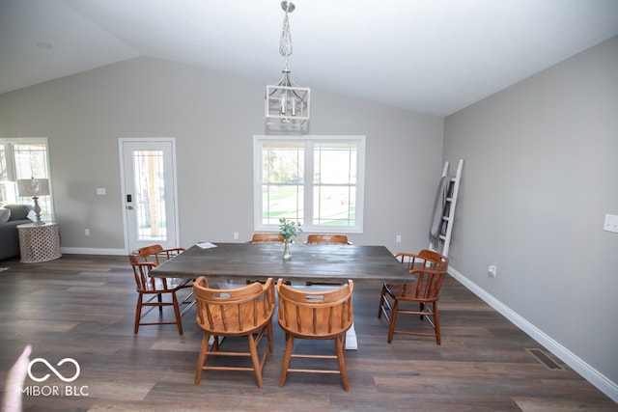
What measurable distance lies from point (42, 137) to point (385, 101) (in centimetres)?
585

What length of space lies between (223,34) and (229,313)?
2.93m

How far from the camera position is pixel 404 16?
6.64 ft

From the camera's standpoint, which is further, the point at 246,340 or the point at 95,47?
the point at 95,47

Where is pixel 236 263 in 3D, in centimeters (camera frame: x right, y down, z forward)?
(-62, 49, 222)

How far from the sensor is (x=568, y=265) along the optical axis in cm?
207

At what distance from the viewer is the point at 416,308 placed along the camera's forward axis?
9.57ft

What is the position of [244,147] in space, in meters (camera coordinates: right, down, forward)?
(-1.06, -0.97, 4.36)

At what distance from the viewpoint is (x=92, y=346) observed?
7.25 ft

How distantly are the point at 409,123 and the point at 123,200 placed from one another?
504 centimetres

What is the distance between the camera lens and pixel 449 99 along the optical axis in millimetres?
3424

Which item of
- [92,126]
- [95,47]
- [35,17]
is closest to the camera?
[35,17]

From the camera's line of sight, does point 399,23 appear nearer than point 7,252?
Yes

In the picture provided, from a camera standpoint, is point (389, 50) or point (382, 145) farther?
point (382, 145)

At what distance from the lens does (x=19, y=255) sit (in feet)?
14.7

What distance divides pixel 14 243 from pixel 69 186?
3.89 ft

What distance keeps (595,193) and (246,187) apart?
4010mm

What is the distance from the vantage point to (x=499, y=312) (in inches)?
111

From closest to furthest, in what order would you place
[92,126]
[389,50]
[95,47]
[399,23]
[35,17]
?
1. [399,23]
2. [389,50]
3. [35,17]
4. [95,47]
5. [92,126]

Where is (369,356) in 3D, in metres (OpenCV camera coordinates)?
(0.49, 1.21, 2.12)

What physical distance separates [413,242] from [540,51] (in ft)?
9.69

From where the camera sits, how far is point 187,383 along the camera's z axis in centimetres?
184

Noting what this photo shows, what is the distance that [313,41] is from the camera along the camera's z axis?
2672 millimetres
